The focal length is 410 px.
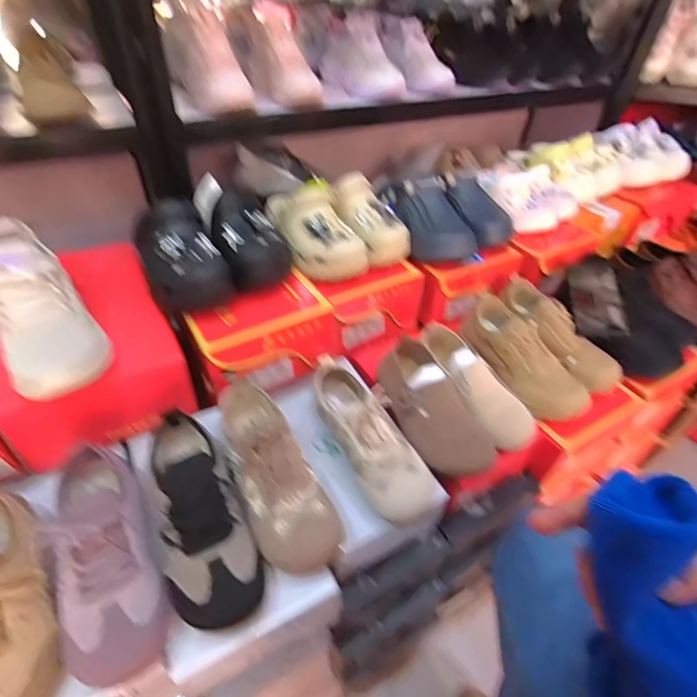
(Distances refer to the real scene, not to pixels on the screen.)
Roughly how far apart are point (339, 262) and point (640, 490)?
0.459m

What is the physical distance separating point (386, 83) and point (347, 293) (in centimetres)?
52.7

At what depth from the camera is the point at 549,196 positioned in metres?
0.805

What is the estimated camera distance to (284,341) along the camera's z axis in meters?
0.553

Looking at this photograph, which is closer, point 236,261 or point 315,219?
point 236,261

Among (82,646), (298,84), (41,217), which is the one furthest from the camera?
(41,217)

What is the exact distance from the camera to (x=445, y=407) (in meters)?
0.555

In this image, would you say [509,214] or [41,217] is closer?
[509,214]

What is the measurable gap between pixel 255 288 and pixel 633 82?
4.043ft

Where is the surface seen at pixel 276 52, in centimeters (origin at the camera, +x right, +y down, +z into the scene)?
(-13.1, -54.1, 75.3)

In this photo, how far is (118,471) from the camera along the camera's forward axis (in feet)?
1.400

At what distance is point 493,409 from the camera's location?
57.9cm

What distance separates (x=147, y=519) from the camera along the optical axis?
16.38 inches

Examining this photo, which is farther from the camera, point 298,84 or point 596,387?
point 298,84

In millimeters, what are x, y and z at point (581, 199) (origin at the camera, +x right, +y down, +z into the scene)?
(506, -324, 896)

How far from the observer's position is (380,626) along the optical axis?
0.592 metres

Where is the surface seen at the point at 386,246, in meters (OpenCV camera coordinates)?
(0.060, -0.161, 0.650)

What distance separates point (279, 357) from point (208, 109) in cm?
45.9

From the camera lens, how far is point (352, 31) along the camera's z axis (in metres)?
0.799

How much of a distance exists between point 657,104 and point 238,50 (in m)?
1.098

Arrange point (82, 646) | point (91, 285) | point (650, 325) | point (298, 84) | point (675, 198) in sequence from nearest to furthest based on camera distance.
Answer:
point (82, 646)
point (91, 285)
point (650, 325)
point (298, 84)
point (675, 198)

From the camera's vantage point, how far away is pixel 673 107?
3.613 ft

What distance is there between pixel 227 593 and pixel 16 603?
0.171 metres
